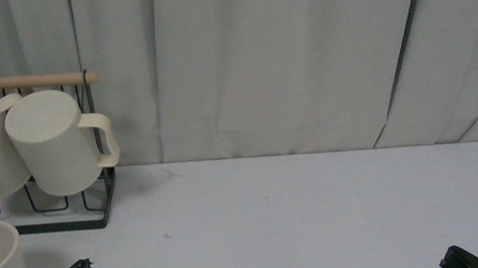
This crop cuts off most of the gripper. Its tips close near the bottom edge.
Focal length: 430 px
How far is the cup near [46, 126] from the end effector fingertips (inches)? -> The gap between the jaw tips and the cup near [46, 126] is about 14.9 in.
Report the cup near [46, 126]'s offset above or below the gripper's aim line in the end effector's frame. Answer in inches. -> In the gripper's own frame, the vertical correction needed to align with the cup near [46, 126] is 4.3 in down.
